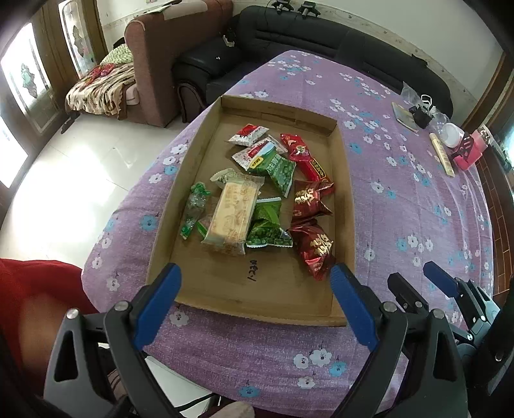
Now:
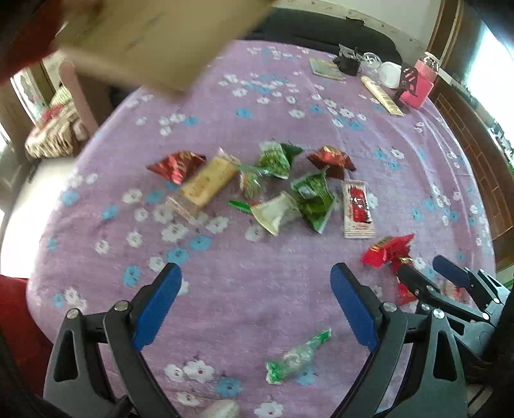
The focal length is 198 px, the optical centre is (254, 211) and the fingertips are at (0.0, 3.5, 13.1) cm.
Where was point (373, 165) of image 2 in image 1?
[433, 218]
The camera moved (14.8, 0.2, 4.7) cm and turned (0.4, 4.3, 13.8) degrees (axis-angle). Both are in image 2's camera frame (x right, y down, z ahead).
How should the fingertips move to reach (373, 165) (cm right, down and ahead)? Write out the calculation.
In image 1: (433, 218)
Lens distortion: too large to triangulate
Estimated depth ≈ 24.8 cm
Right of the camera ≈ 17.5 cm
Down from the camera ≈ -6.8 cm
From the fingertips = (right, down, depth) - fingertips = (17.5, -6.8, 24.8) - (0.0, 3.5, 13.1) = (17.5, -10.3, 11.7) cm
Between the fingers? no
